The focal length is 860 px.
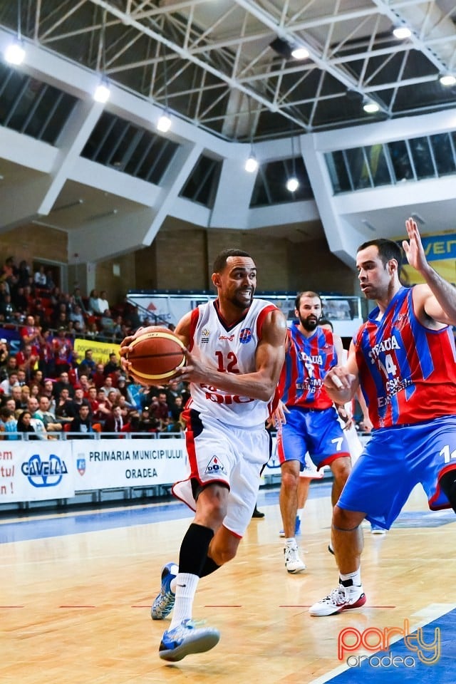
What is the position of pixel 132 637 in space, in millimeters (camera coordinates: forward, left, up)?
(4684, 524, -1614)

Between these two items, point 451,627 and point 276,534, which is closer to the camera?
point 451,627

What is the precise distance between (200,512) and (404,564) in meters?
3.16

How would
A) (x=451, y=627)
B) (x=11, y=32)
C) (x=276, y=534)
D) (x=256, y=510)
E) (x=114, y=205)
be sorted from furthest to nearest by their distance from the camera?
1. (x=114, y=205)
2. (x=11, y=32)
3. (x=256, y=510)
4. (x=276, y=534)
5. (x=451, y=627)

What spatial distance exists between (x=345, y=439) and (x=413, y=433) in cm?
321

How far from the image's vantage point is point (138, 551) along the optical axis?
891 cm

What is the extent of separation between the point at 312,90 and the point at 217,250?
23.4ft

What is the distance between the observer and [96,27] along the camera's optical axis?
75.5 ft

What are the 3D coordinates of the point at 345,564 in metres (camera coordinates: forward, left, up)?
(5.19, -0.71, -1.35)

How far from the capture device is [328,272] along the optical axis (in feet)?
121

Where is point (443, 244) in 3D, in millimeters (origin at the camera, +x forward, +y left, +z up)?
(34156, -8589, 3904)

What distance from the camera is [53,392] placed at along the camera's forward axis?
16.9m

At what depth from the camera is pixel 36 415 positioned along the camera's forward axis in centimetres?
1452

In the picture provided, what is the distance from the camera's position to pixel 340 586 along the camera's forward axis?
519 centimetres

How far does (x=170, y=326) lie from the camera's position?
2962cm

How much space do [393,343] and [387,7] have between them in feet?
65.9

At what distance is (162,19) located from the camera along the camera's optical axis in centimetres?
2467

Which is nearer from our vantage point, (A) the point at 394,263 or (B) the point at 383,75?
(A) the point at 394,263

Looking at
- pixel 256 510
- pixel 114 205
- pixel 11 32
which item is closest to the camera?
pixel 256 510

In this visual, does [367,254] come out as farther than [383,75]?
No

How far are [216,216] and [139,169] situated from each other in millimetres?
5591

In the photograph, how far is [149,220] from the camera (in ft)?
96.0

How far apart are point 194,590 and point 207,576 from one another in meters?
2.79
